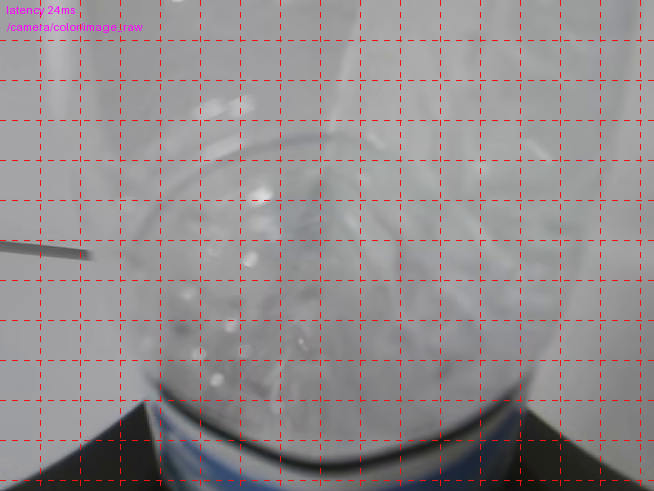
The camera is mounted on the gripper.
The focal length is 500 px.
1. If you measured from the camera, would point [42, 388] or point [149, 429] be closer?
Point [149, 429].
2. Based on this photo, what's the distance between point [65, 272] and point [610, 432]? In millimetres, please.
354 mm.
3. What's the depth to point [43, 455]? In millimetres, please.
386 mm.
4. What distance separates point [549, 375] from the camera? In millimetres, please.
282 mm.
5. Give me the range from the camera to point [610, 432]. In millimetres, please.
237 mm.
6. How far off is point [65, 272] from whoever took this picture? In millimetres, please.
368 mm.
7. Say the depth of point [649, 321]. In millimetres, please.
224 mm.
